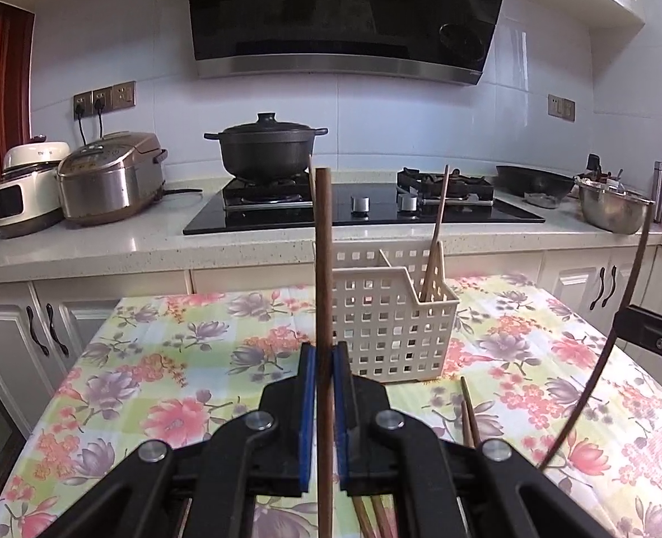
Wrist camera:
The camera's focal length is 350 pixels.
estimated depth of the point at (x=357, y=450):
65 mm.
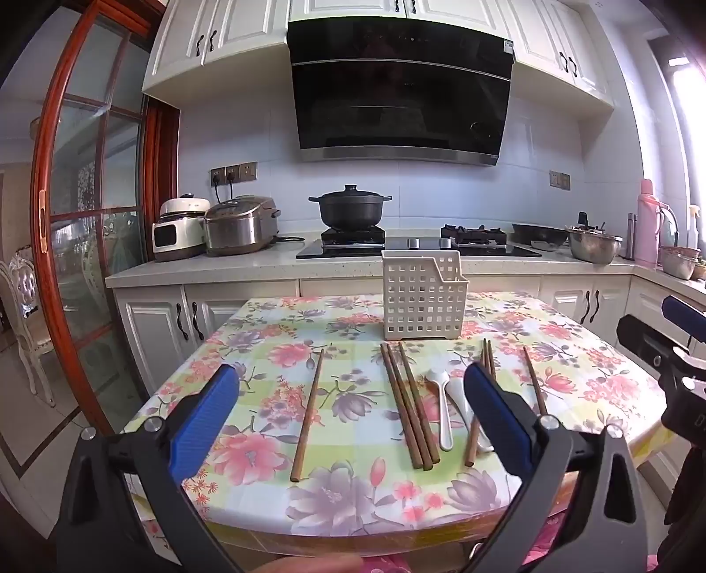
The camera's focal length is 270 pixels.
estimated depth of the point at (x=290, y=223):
1262 mm.
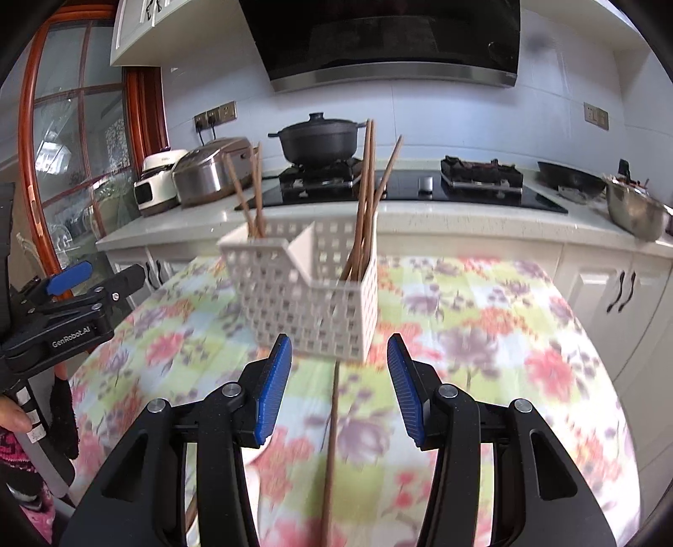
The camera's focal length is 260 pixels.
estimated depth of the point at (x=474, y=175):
568 mm.
